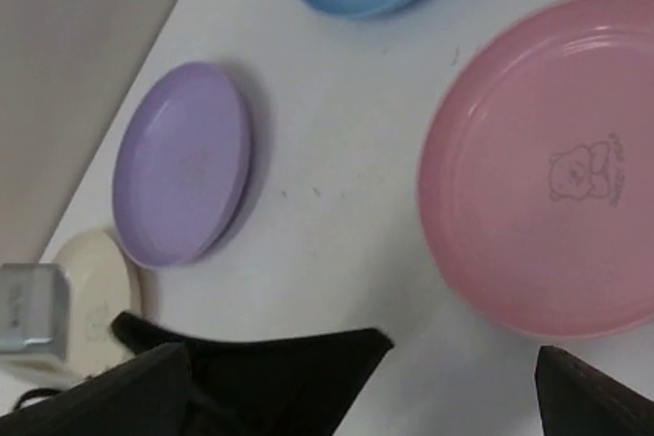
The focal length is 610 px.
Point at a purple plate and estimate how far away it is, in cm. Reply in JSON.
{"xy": [184, 156], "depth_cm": 60.0}
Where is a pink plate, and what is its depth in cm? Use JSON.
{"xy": [595, 159], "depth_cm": 35.7}
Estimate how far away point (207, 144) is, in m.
0.581
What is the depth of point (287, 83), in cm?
52.7
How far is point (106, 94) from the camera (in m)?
0.699
